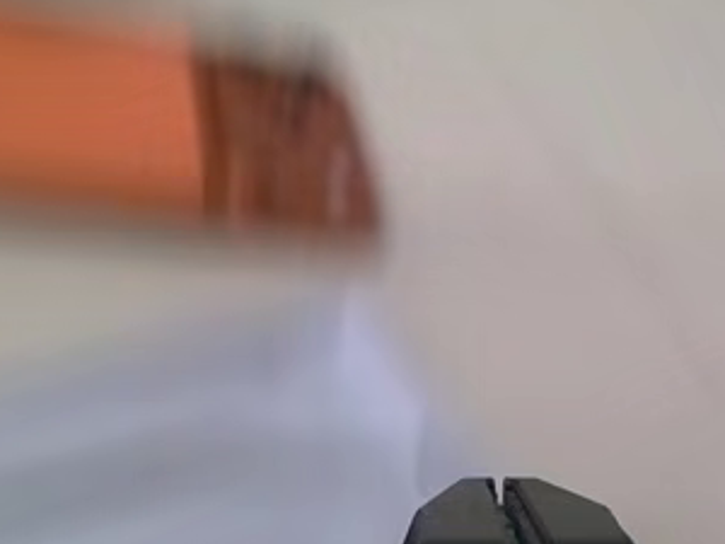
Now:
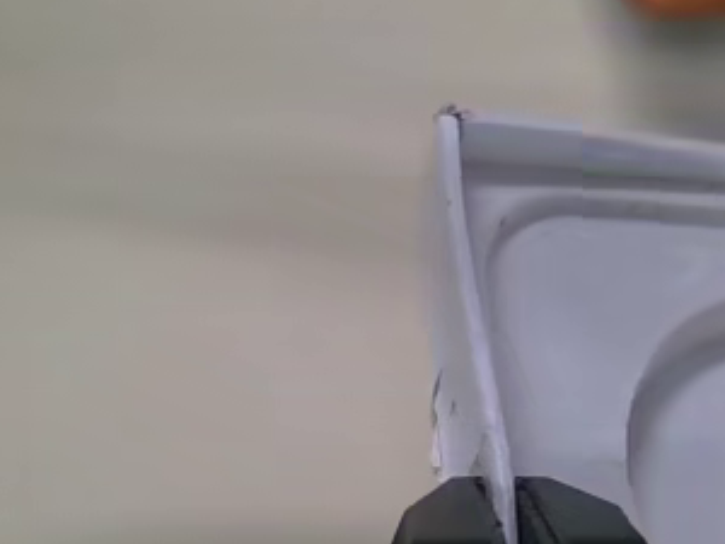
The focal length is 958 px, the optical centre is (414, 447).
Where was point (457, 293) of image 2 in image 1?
out of view
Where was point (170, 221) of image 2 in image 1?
out of view
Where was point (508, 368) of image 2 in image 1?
out of view
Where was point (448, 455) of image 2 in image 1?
out of view
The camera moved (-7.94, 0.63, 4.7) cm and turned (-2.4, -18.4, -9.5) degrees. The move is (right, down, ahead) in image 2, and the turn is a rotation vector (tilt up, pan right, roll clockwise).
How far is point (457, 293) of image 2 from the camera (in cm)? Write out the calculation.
In image 1: out of view, so can't triangulate
Depth: about 10.4 cm
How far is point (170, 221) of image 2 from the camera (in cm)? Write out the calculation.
In image 1: out of view, so can't triangulate
Depth: about 14.4 cm
